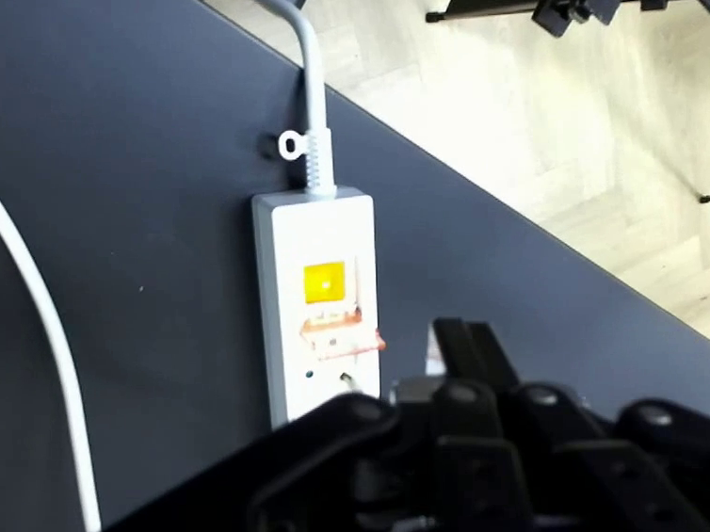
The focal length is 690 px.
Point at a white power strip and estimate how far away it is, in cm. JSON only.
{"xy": [314, 231], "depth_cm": 31.4}
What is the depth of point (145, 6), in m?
0.30
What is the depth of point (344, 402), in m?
0.12
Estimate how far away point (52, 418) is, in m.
0.33
